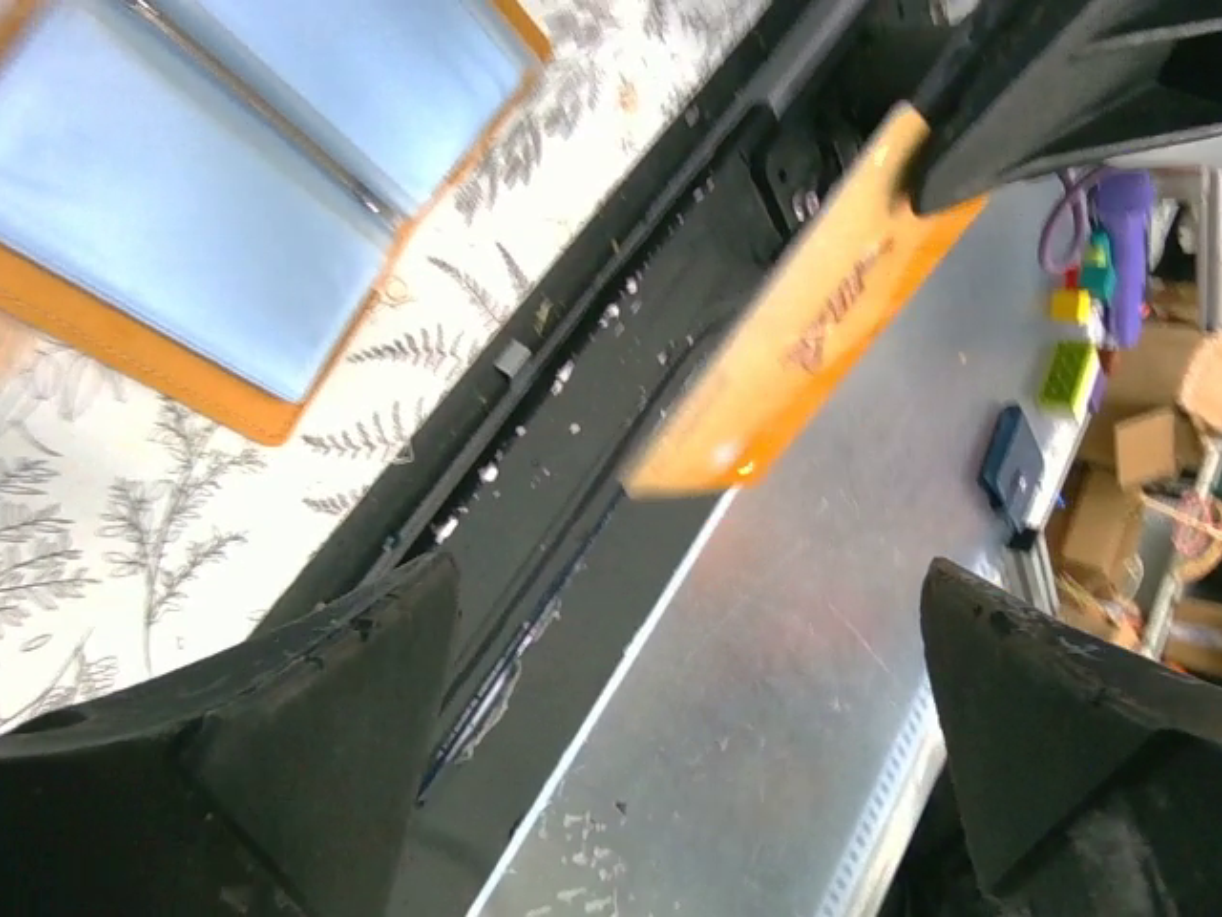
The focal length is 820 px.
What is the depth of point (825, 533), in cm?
50.3
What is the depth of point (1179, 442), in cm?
298.3
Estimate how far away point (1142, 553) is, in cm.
330.7
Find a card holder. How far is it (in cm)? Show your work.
Position in the image: (115, 191)
Edge pixels: (64, 340), (224, 66)
Size in pixels = sqrt((224 - 64)^2 + (340 - 66)^2) = 317 px
True size ≈ 8.0 cm
Depth = focal length * true size / size in pixels = 820 * 8.0 / 317 = 20.7 cm
